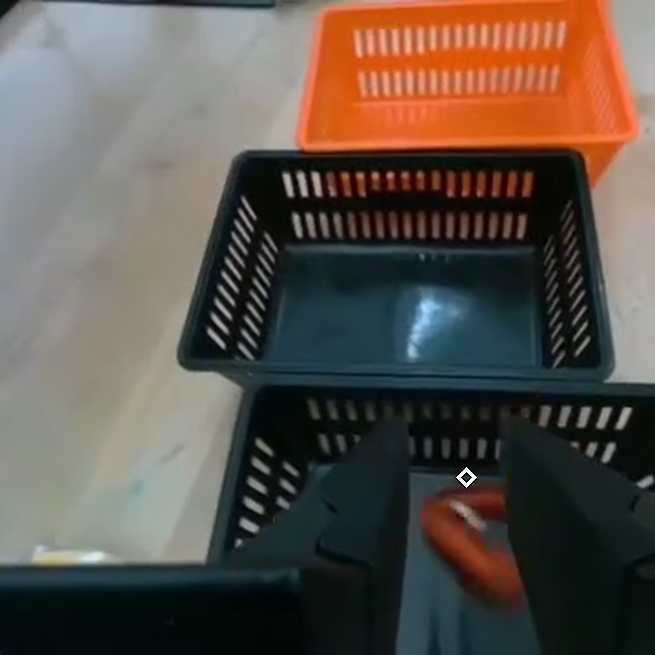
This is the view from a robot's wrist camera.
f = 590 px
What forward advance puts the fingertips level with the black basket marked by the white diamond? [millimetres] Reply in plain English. Estimated 106 mm.
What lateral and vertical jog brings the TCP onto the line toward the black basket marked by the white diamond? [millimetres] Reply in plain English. 18 mm right and 79 mm down to line up with the black basket marked by the white diamond.
